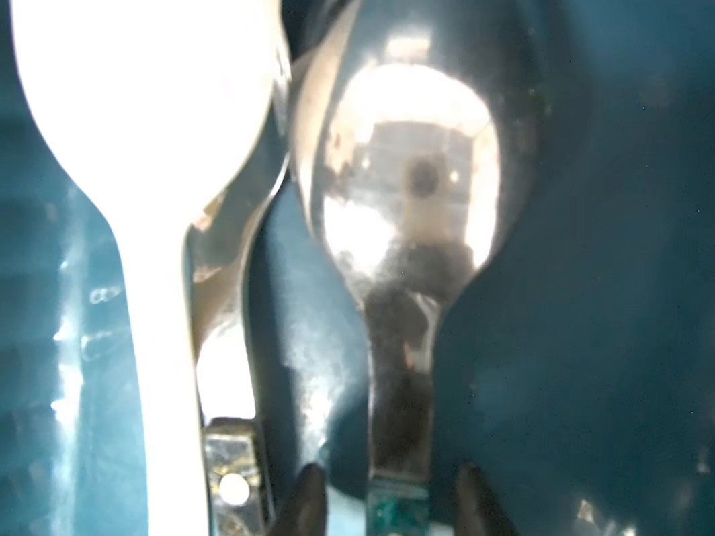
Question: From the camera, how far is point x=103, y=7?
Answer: 6.5 cm.

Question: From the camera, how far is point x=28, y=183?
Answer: 9.4 cm.

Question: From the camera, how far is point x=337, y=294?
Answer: 9.3 cm.

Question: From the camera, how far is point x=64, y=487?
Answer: 11.9 cm.

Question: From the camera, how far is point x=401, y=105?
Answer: 6.4 cm.

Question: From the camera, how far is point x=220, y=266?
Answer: 8.3 cm.

